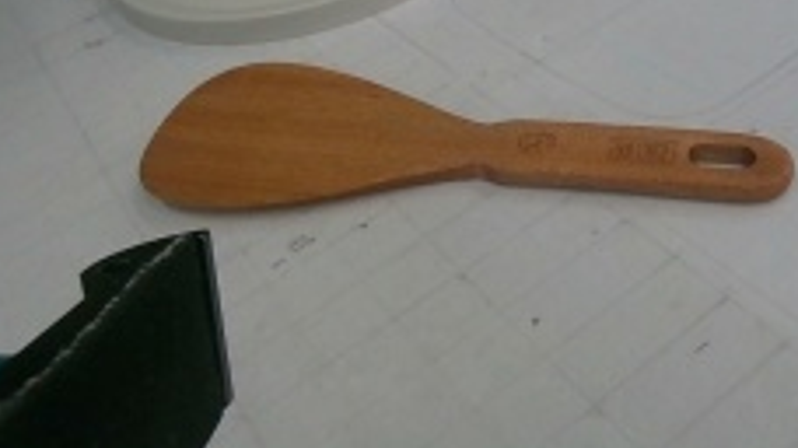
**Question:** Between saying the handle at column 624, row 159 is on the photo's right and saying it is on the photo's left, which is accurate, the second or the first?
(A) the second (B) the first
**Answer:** (B)

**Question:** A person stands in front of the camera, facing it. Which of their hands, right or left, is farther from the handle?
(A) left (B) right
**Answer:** (B)

